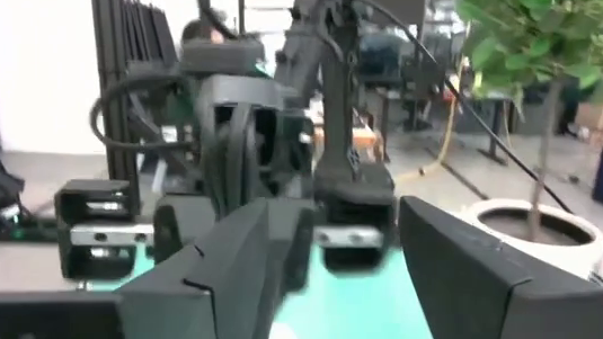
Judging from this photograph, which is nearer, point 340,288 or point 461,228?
point 461,228

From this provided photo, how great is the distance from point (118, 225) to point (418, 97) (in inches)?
161.52

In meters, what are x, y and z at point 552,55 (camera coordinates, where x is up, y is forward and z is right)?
(0.110, 0.342, 0.243)

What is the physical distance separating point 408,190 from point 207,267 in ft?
10.693

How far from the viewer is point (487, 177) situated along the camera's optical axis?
11.484 feet

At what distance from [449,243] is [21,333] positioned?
0.073 metres

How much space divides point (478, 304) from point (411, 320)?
441 mm

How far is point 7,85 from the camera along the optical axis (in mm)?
3772

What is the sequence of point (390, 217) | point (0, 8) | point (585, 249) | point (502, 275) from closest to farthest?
point (502, 275), point (390, 217), point (585, 249), point (0, 8)

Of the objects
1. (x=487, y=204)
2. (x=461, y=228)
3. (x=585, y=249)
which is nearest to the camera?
(x=461, y=228)

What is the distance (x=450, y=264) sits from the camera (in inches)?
3.13

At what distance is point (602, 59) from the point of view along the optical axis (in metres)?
0.344

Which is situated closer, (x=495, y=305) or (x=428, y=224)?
(x=495, y=305)

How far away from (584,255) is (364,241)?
0.298 metres

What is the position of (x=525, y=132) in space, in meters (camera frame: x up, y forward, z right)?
(0.516, 4.982, 3.108)

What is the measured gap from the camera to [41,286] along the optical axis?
1.761 feet

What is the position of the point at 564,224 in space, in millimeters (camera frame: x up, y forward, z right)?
(-67, 437, 318)

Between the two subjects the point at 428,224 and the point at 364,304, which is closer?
the point at 428,224

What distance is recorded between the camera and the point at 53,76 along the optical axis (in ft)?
12.211

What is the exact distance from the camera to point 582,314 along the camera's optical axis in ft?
0.157

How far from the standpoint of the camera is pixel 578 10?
0.306 meters

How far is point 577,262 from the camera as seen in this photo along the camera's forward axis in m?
0.374
